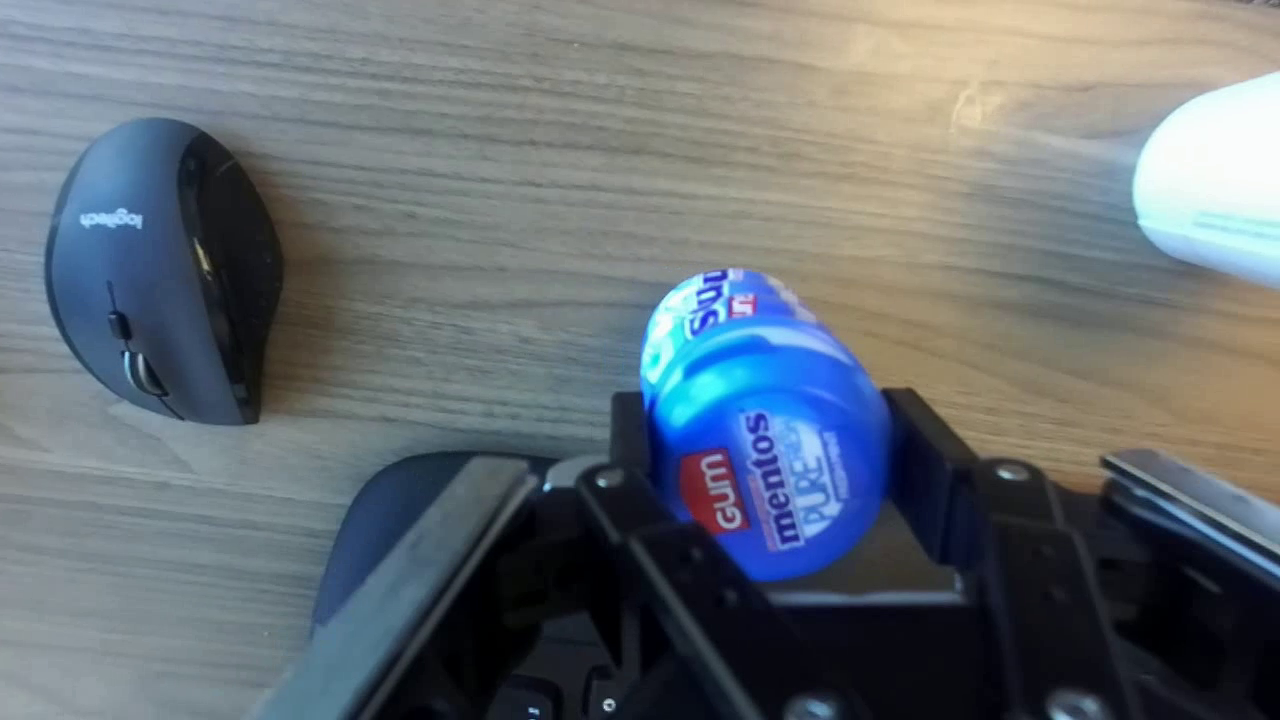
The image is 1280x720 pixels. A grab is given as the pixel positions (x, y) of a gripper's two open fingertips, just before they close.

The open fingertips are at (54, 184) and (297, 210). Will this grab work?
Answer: Yes

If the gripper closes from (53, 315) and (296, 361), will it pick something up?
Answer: Yes

